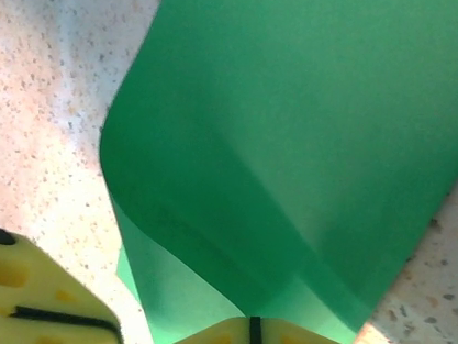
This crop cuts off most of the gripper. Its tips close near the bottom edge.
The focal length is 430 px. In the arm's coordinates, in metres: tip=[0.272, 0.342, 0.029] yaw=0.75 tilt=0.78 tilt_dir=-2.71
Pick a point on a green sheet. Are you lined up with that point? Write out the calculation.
Green sheet: at (326, 66)
Spot straight below the gripper: (313, 304)
Offset right in the picture ~ 0.002 m
Offset up in the picture ~ 0.057 m
Picture right, in the arm's axes = (cos(yaw), sin(yaw)) = (cos(0.75), sin(0.75)) = (0.732, 0.682)
Picture up, in the arm's axes = (-sin(yaw), cos(yaw)) = (-0.682, 0.732)
Move = offset right * picture right + offset up * picture up = 0.002 * (0.732, 0.682) + 0.057 * (-0.682, 0.732) = (-0.037, 0.043) m
Goal = tip + move = (0.272, 0.342) + (-0.037, 0.043) = (0.235, 0.385) m
Length of the move = sqrt((-0.037)**2 + 0.043**2) = 0.057 m
Lined up (within 0.02 m)? 0.057 >= 0.02, so no
